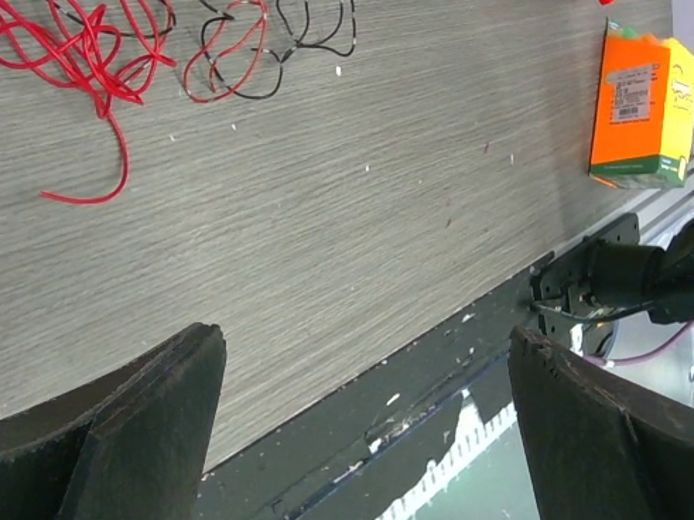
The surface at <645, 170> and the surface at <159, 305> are 43.7 cm apart.
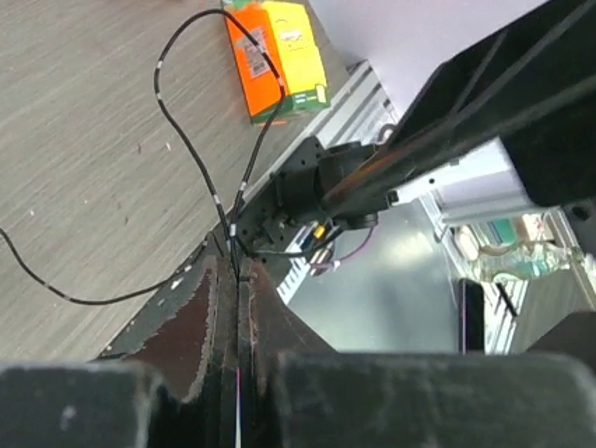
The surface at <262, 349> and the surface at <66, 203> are 42.0 cm apart.
